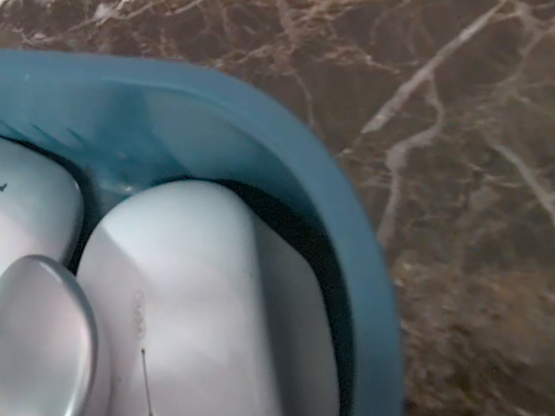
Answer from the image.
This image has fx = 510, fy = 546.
How far does the surface at (553,235) lie from the point of view of this shot?
A. 0.08 m
B. 0.24 m
C. 0.14 m
=> C. 0.14 m
If you measured straight from the surface at (553,235) to the surface at (411,126) with a ruler, what would you get?
A. 0.02 m
B. 0.04 m
=> B. 0.04 m
I'd like to know the distance between the surface at (510,145) and the surface at (496,366).
A. 0.05 m
B. 0.09 m
=> A. 0.05 m
Camera-to-surface at (510,145) range?
A. 0.15 m
B. 0.24 m
=> A. 0.15 m
Tell me the distance between the surface at (546,234) and the surface at (317,56).
A. 0.07 m
B. 0.04 m
=> A. 0.07 m
